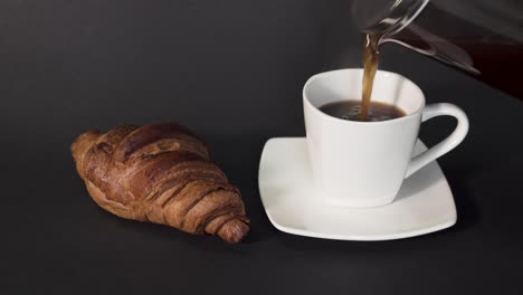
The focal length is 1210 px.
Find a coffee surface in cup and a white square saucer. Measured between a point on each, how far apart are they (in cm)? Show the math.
Coffee surface in cup: pixel (355, 111), depth ≈ 91.9 cm
White square saucer: pixel (348, 222), depth ≈ 88.5 cm
Offset in the image plane ≈ 8.3 cm
Depth offset = 91.9 - 88.5 = 3.4 cm
Straight-line distance = sqrt(offset in the image plane^2 + depth offset^2) = sqrt(8.3^2 + 3.4^2) = 9.0 cm
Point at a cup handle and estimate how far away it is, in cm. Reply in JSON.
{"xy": [445, 142], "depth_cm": 91.0}
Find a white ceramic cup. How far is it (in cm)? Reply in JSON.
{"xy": [369, 143], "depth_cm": 87.2}
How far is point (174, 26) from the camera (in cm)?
120.6
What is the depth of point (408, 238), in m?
0.885
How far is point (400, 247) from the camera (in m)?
0.878
